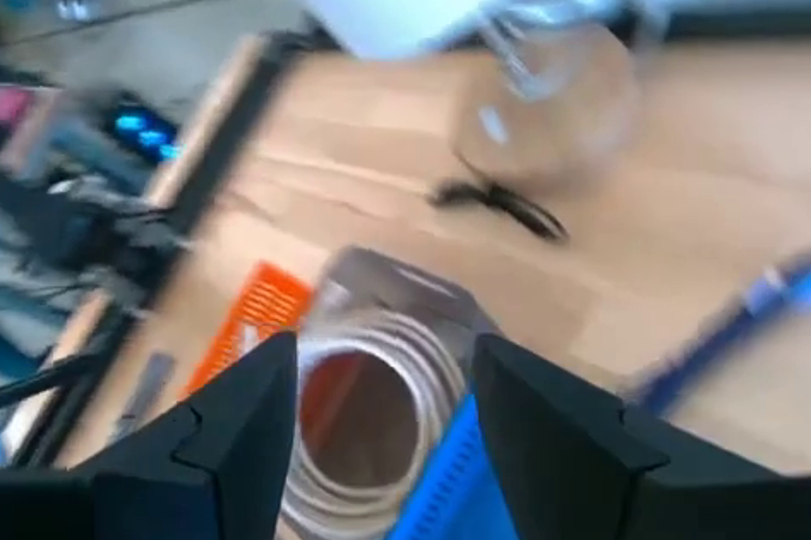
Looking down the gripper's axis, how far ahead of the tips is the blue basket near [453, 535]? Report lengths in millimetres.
164
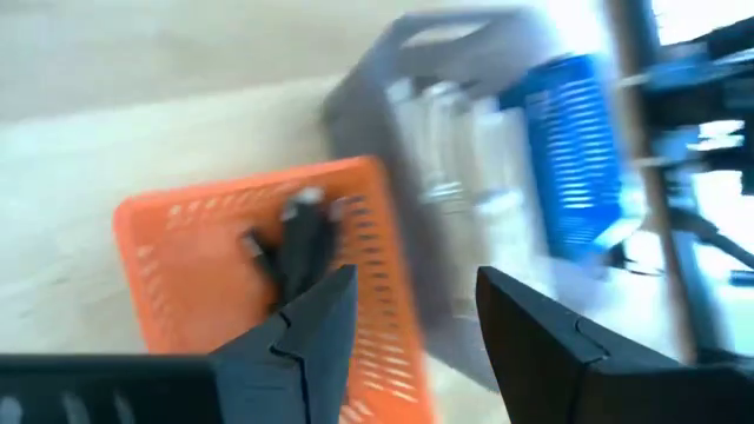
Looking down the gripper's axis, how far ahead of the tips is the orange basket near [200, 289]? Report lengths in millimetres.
68
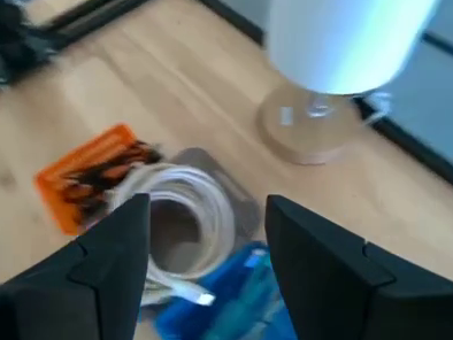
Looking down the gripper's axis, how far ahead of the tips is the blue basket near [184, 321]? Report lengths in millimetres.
240
